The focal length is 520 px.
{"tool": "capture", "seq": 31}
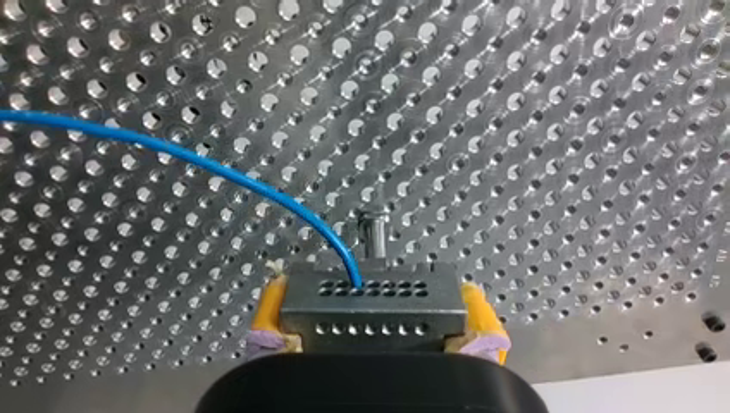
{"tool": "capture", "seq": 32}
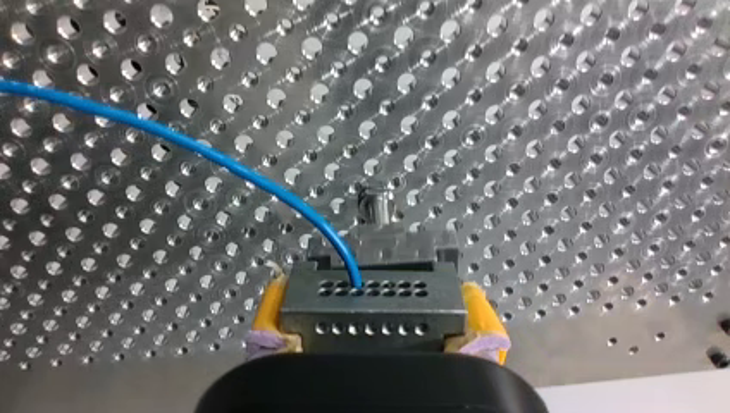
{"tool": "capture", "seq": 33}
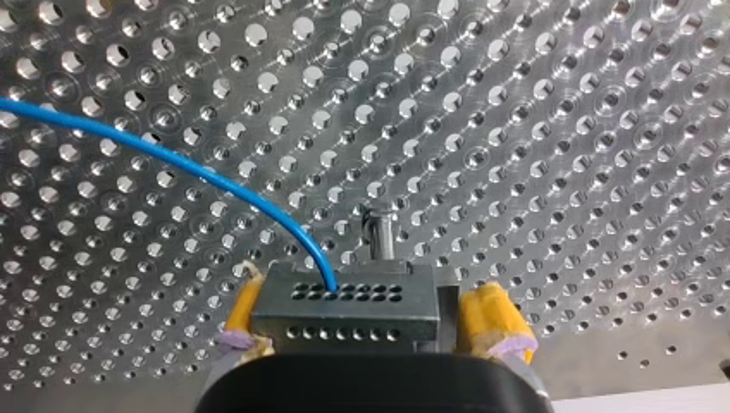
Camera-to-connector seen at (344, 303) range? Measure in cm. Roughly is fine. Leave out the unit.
13
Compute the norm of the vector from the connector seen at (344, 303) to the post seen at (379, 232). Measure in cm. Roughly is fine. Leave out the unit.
12
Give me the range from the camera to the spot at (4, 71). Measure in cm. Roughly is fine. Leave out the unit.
22
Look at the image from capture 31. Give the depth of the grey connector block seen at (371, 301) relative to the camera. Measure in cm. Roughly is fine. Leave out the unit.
12
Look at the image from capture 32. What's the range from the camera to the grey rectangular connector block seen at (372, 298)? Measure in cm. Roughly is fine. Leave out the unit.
13
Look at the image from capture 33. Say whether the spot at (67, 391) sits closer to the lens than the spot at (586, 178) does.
No.
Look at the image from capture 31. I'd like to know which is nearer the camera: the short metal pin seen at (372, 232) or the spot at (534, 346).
short metal pin seen at (372, 232)
